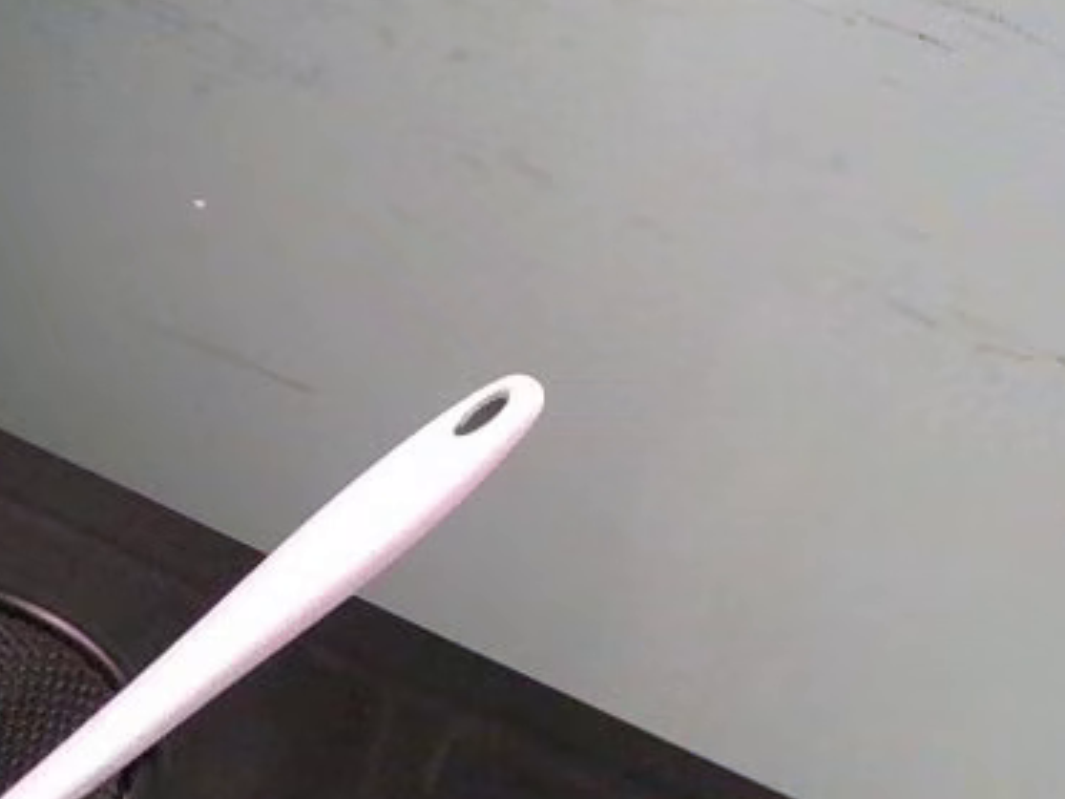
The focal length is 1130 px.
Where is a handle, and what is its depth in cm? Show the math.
Pixel: (390, 505)
Edges: (203, 620), (248, 672)
Size in pixels = √((248 − 203)² + (672 − 620)²) = 69 px
Physical size ≈ 1.0 cm
Distance = focal length × physical size ÷ size in pixels = 1130 × 1.0 ÷ 69 = 16.4 cm
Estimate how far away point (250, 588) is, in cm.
17.0
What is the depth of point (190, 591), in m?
0.405
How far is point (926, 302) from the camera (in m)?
0.624
